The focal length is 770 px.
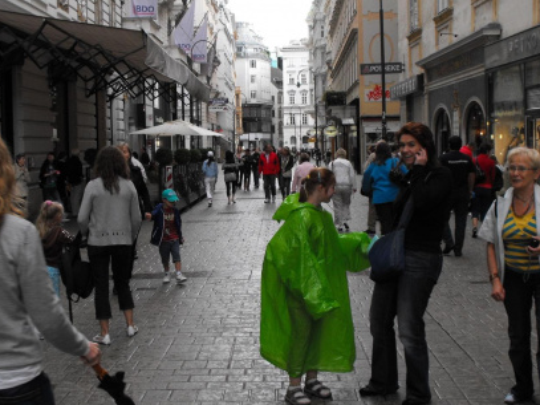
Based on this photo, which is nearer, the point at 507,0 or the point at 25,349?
the point at 25,349

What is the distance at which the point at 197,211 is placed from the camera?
74.3ft

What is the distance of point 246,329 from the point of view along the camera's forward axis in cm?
744

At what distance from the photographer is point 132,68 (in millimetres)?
20002

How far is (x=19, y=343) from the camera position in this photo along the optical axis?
2766 mm

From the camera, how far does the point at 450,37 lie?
71.5 ft

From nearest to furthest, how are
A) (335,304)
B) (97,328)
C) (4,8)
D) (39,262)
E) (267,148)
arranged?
(39,262), (335,304), (97,328), (4,8), (267,148)

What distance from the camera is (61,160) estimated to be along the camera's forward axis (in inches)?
774

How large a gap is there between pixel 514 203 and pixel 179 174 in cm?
1782

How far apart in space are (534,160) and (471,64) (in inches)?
635

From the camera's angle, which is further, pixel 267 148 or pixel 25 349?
pixel 267 148

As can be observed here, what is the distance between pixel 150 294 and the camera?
9.43m

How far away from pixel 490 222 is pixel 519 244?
0.93 feet

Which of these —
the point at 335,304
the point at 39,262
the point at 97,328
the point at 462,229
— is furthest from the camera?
the point at 462,229

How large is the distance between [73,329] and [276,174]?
74.9ft

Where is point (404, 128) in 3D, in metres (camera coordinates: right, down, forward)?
(0.87, -0.48, 4.98)

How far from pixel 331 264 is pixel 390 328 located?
0.61 meters

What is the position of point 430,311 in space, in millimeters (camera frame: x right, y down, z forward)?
(1686, 1141, 8084)

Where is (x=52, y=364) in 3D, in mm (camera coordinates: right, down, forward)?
(-1773, 1318, 6315)

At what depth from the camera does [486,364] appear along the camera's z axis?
604 centimetres

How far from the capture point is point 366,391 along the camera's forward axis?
535 centimetres

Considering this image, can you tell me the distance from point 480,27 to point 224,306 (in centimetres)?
1306
